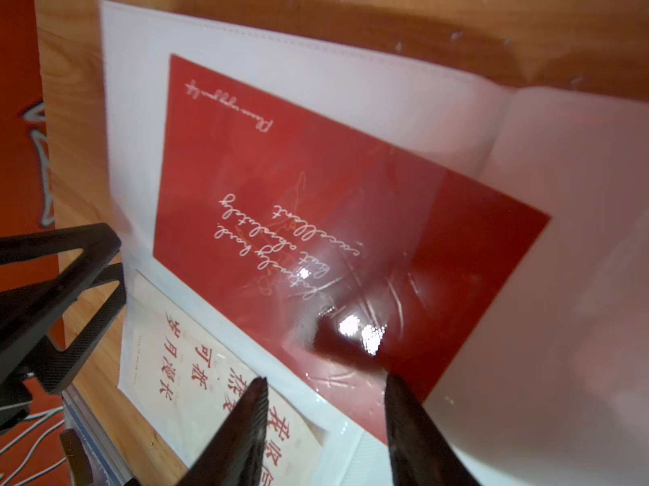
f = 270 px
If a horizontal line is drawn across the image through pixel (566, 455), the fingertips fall above it.
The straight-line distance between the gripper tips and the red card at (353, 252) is 5cm.
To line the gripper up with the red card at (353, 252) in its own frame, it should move 1cm to the right and 4cm up.
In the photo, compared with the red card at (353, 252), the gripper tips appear lower.
